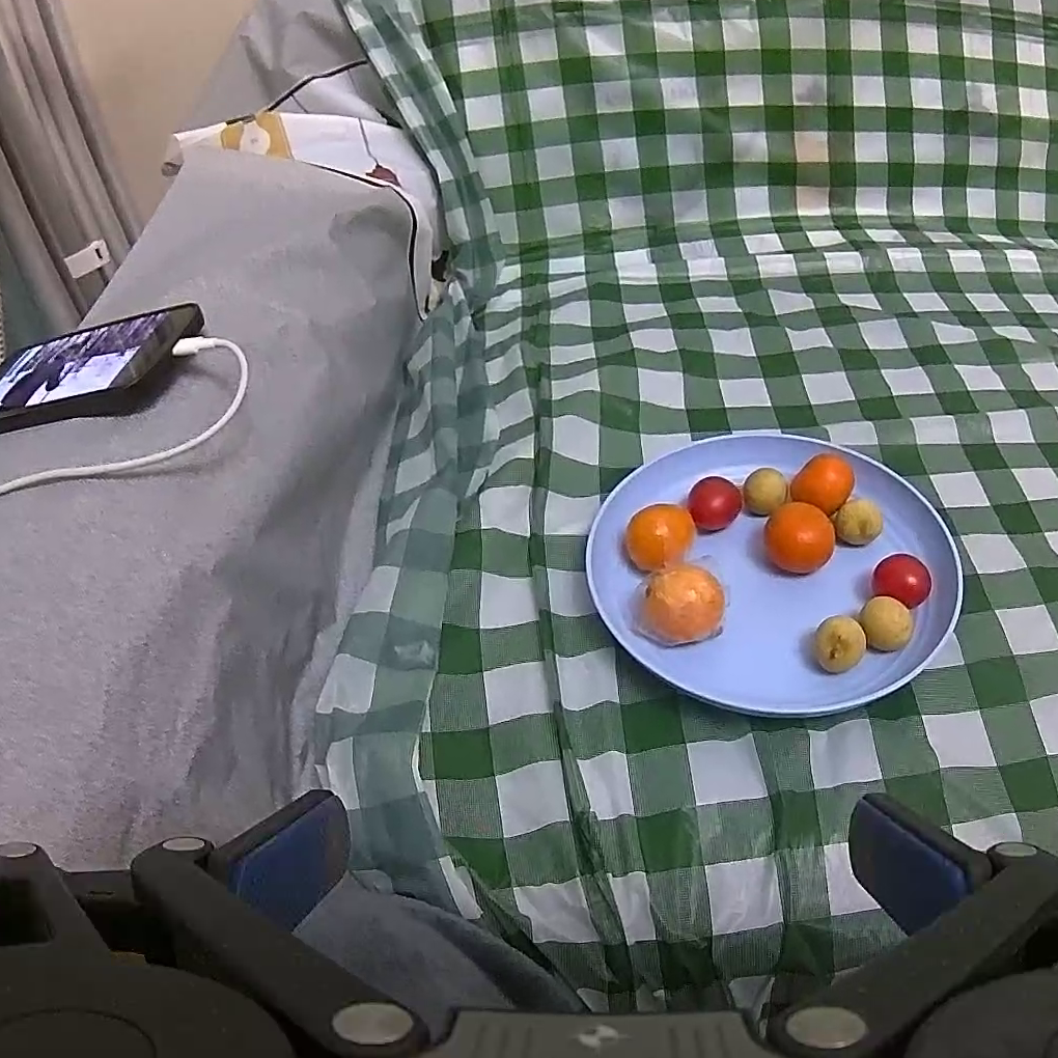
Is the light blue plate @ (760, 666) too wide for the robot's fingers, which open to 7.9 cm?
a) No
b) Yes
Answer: b) Yes
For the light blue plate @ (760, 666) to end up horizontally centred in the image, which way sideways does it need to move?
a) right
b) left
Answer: b) left
